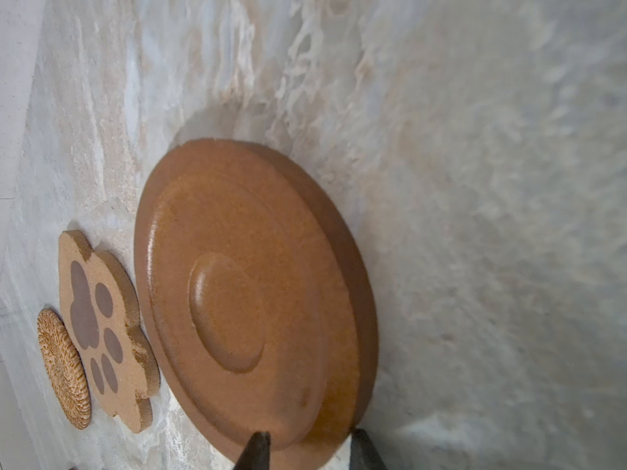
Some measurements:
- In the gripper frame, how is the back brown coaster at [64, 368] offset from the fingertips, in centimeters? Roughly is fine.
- left: 20 cm, then down: 11 cm, then forward: 15 cm
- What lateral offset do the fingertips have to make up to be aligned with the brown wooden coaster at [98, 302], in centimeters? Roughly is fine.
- left: 12 cm
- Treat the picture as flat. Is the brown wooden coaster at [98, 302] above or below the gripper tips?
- above
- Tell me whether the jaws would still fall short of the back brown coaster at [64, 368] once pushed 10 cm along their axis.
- yes
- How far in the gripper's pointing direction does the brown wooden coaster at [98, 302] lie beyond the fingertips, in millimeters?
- 101 mm
